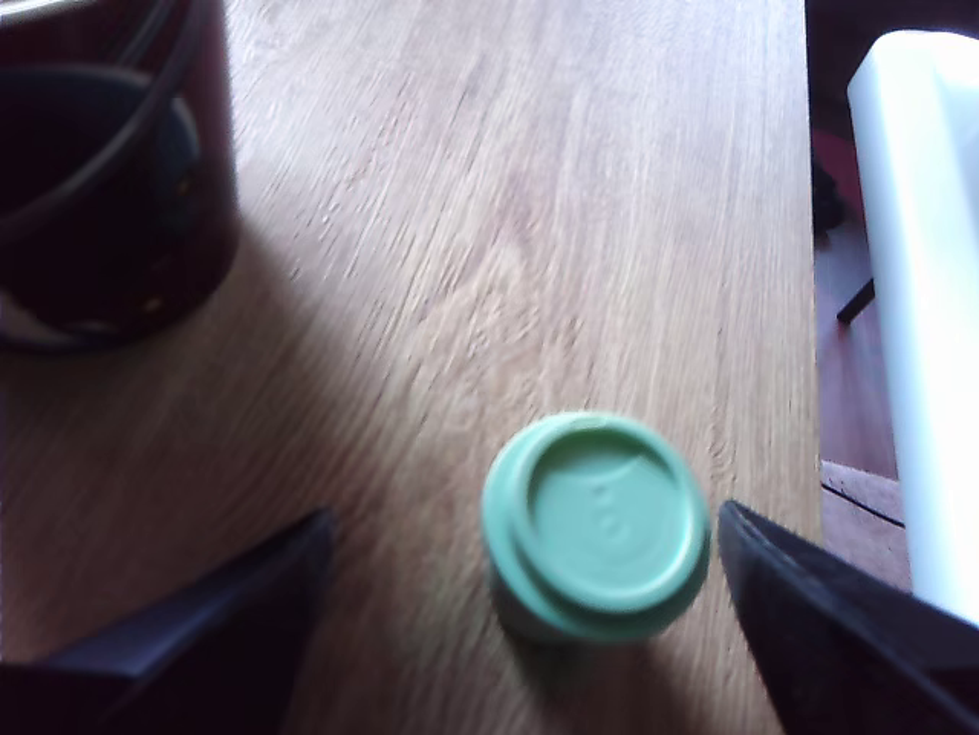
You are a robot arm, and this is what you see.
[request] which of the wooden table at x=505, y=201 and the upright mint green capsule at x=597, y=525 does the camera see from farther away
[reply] the wooden table
